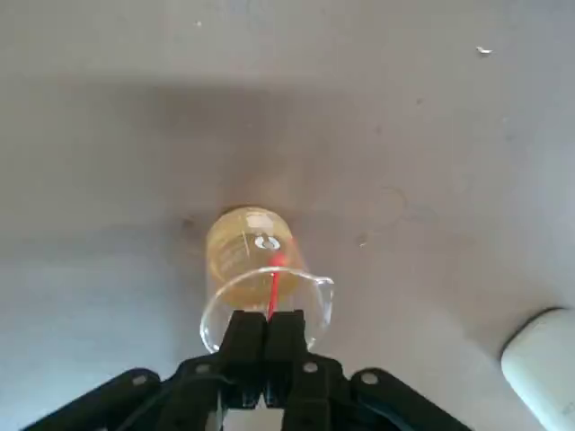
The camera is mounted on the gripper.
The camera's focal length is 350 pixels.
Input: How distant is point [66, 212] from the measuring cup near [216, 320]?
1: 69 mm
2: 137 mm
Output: 2: 137 mm
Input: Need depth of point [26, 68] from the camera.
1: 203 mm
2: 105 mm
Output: 1: 203 mm
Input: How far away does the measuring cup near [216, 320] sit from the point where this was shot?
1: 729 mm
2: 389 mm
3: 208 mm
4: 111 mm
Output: 3: 208 mm
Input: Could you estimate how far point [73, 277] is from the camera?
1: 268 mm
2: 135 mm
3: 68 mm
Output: 1: 268 mm
